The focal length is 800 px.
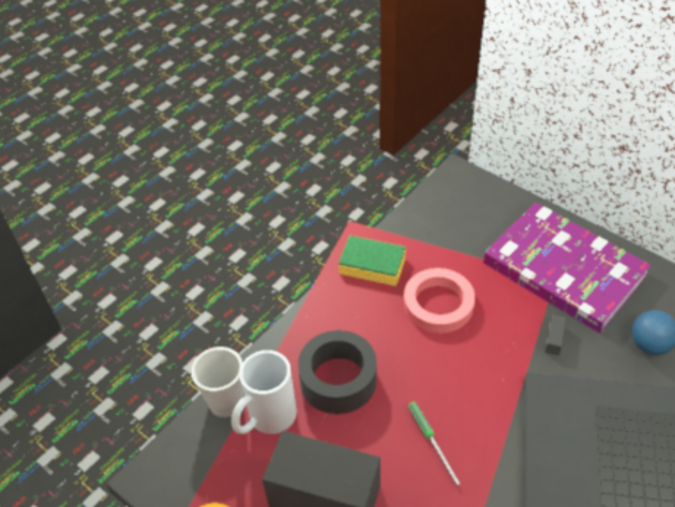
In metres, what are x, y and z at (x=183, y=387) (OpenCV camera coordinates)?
(-0.420, 0.368, 2.215)

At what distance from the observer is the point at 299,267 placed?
2.482 m

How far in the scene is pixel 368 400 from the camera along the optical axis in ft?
3.784

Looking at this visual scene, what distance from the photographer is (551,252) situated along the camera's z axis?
1.290 m

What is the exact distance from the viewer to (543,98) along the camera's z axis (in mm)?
1386

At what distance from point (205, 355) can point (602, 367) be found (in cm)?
58.1

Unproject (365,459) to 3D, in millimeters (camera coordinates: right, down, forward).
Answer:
(35, 258, 1004)

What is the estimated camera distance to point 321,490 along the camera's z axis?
0.980 m

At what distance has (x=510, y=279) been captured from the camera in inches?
50.84

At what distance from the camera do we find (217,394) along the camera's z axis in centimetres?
108.7

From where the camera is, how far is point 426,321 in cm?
121.5

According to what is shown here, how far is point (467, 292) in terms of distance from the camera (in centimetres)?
124.8

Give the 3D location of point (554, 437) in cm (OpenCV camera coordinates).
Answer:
(29.9, 25.4, 109.2)
